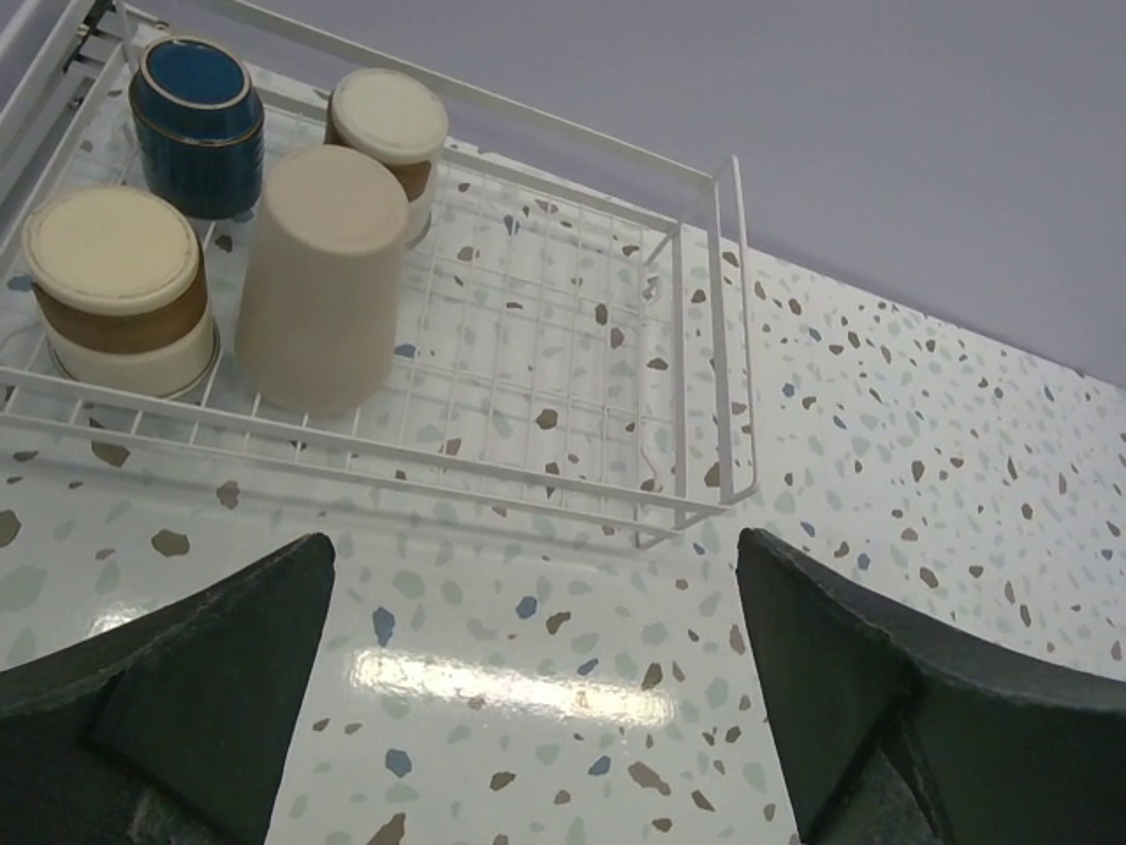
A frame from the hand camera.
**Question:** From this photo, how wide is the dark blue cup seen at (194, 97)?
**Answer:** Something like 2.6 inches.

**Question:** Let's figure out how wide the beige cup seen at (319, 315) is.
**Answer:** Looks like 2.6 inches.

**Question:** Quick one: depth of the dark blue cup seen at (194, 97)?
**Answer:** Looks like 13.6 inches.

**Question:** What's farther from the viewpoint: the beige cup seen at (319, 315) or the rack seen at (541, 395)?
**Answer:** It's the rack.

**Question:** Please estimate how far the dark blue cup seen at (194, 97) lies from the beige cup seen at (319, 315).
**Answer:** The distance is about 5.6 inches.

